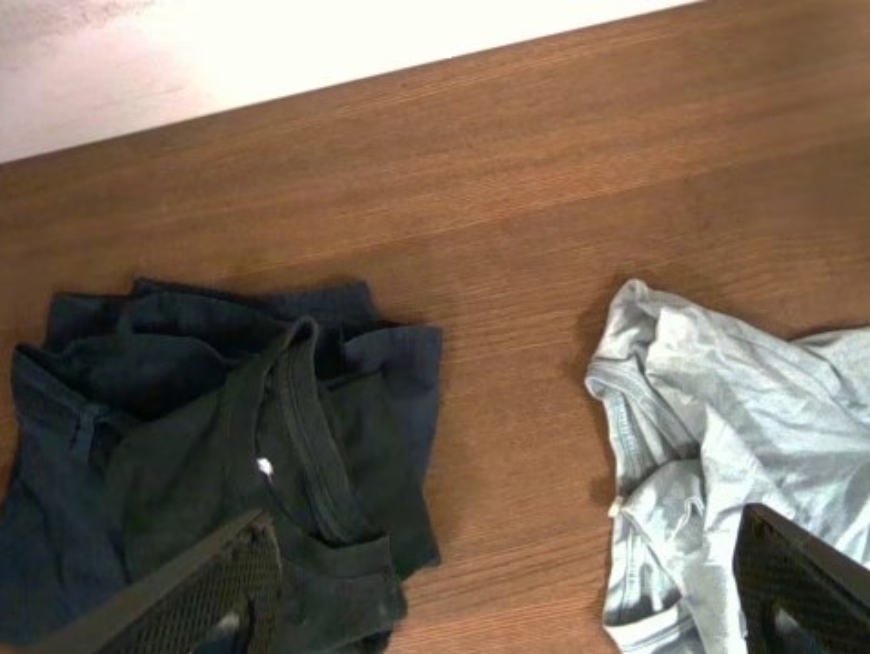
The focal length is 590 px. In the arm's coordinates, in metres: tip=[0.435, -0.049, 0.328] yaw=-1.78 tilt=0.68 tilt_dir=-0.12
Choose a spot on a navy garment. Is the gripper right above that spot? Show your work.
Navy garment: pixel (142, 348)
Spot straight below the gripper: (542, 478)
Gap right in the image ~ -0.271 m
Gap up in the image ~ 0.083 m
Image right, in the arm's axes = (cos(yaw), sin(yaw)) = (cos(-1.78), sin(-1.78)) = (-0.208, -0.978)
Image up, in the arm's axes = (-sin(yaw), cos(yaw)) = (0.978, -0.208)
Move = gap right * image right + gap up * image up = -0.271 * (-0.208, -0.978) + 0.083 * (0.978, -0.208) = (0.138, 0.248) m
Goal = tip + move = (0.435, -0.049) + (0.138, 0.248) = (0.573, 0.199) m
Distance to move = sqrt(0.138**2 + 0.248**2) = 0.284 m
Lined up (within 0.02 m)? 0.284 >= 0.02, so no
